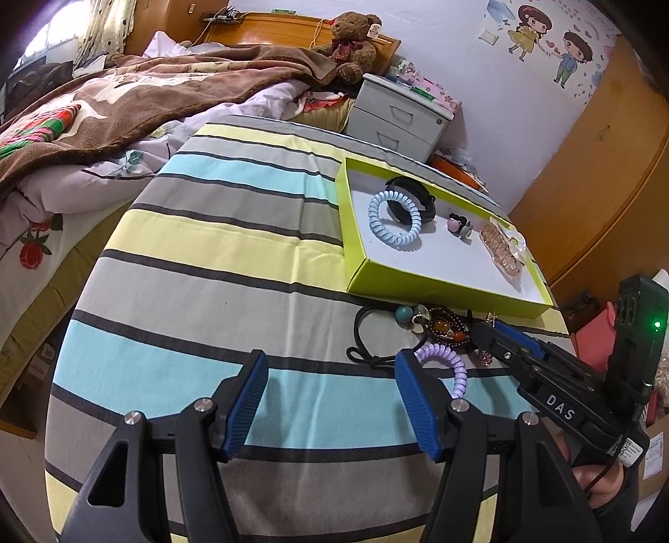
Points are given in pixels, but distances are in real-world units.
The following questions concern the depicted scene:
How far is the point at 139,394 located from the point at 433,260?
0.260 metres

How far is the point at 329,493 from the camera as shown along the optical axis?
0.103m

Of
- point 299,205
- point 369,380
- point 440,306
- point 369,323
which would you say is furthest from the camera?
point 299,205

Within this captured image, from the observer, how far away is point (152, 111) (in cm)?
34.3

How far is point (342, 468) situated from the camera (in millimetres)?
113

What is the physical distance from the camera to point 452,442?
0.202 feet

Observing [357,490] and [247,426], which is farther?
[357,490]

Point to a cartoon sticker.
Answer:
(551, 45)

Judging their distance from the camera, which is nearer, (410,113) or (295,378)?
(295,378)

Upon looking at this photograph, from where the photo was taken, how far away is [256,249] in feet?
0.591

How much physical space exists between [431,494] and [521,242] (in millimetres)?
319

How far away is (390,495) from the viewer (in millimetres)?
108

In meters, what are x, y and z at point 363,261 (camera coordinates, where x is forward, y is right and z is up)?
(0.160, 0.021, 0.016)

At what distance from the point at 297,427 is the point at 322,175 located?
24.7 centimetres

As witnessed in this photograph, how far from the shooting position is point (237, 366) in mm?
130

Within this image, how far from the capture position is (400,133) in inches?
35.81

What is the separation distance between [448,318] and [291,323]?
0.414 ft

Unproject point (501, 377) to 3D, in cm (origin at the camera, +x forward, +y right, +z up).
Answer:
(18.6, 15.6, -8.2)
